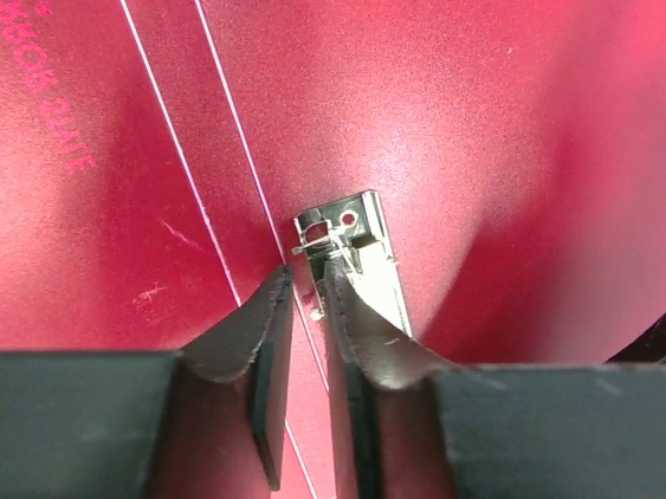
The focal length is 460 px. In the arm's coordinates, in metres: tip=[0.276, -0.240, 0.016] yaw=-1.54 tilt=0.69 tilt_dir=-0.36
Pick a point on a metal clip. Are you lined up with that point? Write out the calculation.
Metal clip: pixel (356, 251)
Going straight down, the gripper lands at: (305, 275)
Error right in the image ≈ 0.014 m
Error up in the image ≈ 0.009 m
Image right, in the arm's axes = (cos(yaw), sin(yaw)) = (cos(-1.54), sin(-1.54)) = (0.031, -1.000)
Image up, in the arm's axes = (-sin(yaw), cos(yaw)) = (1.000, 0.031)
Move = error right × image right + error up × image up = 0.014 × (0.031, -1.000) + 0.009 × (1.000, 0.031) = (0.009, -0.014) m
New position = tip + move = (0.276, -0.240) + (0.009, -0.014) = (0.285, -0.254) m
Length of the move = √(0.009² + (-0.014)²) = 0.017 m
Lined up (within 0.02 m)? 0.017 < 0.02, so yes
